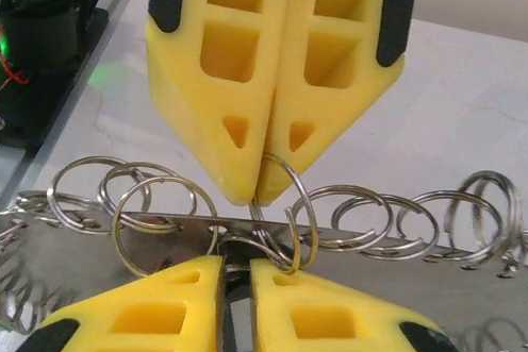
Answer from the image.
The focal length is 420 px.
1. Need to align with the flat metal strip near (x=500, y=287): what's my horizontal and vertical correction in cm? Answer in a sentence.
The lateral and vertical move bringing the gripper in line with the flat metal strip near (x=500, y=287) is 7.3 centimetres right and 2.0 centimetres down.
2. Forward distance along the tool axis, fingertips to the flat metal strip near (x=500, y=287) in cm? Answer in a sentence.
The approach-axis offset between the TCP and the flat metal strip near (x=500, y=287) is 1.5 centimetres.
